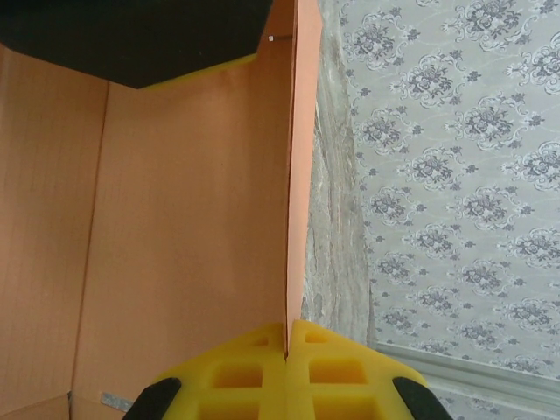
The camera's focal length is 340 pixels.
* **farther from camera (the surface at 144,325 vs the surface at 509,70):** surface at 509,70
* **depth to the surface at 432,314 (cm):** 58
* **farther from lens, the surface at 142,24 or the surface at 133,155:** surface at 133,155
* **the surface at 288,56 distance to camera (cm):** 12
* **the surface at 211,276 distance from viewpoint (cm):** 12
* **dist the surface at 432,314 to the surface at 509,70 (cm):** 39
